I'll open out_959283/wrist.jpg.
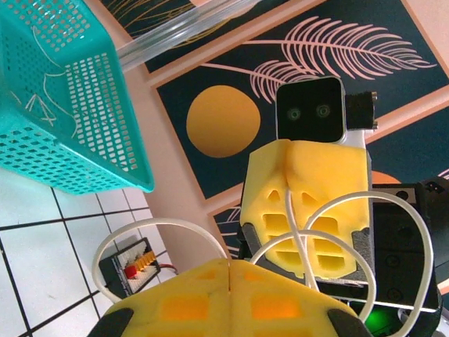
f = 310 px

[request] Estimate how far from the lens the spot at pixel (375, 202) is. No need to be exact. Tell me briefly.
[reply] About 168 mm from the camera.
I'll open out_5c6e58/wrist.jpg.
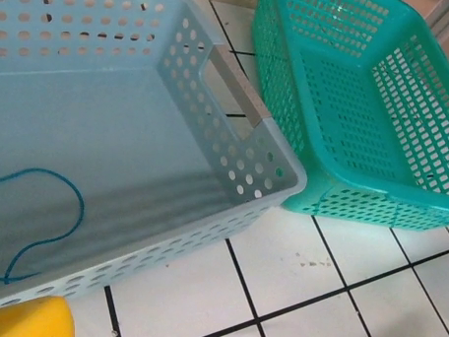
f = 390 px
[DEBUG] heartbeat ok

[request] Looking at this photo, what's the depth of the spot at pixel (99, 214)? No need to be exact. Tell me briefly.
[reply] 287 mm.
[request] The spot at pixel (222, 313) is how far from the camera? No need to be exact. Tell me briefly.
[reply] 283 mm from the camera.
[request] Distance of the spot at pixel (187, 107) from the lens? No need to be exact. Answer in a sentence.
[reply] It's roughly 366 mm from the lens.
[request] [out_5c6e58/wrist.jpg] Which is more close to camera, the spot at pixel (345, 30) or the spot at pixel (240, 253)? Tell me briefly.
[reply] Going with the spot at pixel (240, 253).
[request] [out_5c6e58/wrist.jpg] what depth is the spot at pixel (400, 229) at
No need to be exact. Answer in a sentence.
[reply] It's roughly 417 mm from the lens.
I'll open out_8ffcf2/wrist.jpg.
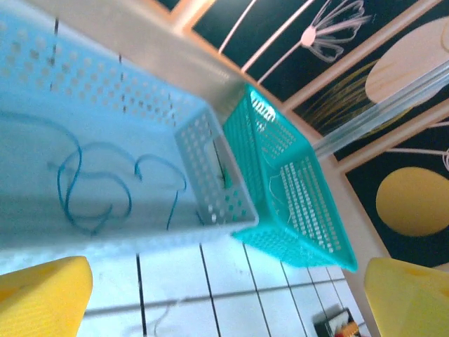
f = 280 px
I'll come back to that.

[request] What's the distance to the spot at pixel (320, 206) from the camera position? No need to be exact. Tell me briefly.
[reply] Somewhere near 585 mm.
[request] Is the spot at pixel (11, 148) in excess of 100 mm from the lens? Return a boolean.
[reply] True
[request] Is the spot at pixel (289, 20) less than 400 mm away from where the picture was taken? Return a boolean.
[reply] False
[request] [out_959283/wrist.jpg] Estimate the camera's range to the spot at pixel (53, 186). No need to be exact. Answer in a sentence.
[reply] That's 388 mm.
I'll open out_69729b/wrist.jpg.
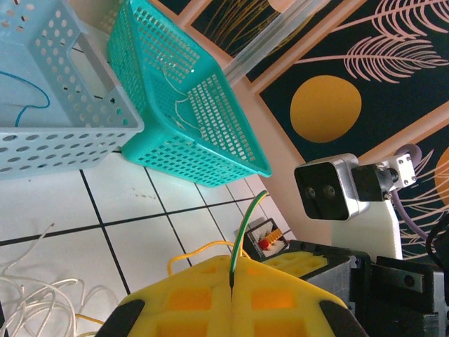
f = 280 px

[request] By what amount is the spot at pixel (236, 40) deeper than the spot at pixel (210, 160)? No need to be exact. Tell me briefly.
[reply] Looks like 356 mm.
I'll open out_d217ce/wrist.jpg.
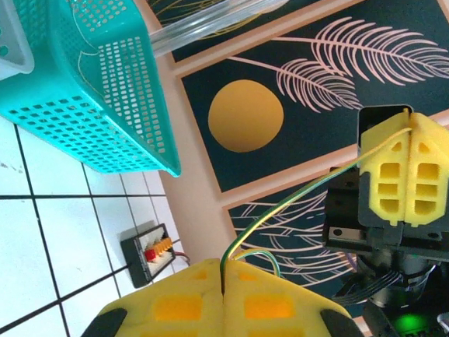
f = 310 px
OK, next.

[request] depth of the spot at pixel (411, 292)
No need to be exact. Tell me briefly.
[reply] Maybe 255 mm.
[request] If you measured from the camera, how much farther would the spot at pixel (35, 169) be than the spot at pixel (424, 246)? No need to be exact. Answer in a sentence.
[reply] The spot at pixel (35, 169) sits 106 mm further back.
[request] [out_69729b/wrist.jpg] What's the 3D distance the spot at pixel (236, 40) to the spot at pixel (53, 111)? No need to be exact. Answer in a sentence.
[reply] They're about 565 mm apart.
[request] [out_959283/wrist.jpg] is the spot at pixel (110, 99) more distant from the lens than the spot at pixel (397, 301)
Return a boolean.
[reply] True
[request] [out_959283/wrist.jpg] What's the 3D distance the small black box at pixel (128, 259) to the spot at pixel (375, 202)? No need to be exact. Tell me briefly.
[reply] Close to 394 mm.
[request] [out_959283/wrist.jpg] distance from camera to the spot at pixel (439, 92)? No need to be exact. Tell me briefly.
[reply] About 680 mm.
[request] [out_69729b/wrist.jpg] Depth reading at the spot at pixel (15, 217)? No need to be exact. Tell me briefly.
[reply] About 230 mm from the camera.
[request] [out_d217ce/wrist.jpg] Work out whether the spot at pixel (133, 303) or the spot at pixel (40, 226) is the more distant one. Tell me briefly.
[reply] Farther: the spot at pixel (40, 226)
